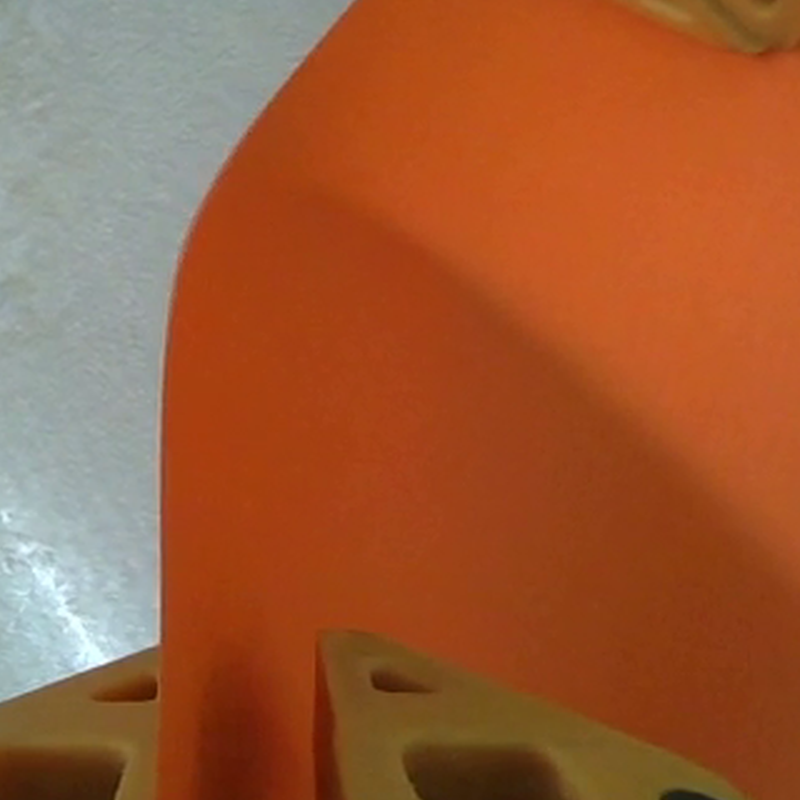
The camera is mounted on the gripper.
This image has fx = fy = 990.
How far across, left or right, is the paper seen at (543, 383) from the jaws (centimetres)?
It's 3.4 cm to the right.
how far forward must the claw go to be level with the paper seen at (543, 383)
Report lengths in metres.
0.037 m.
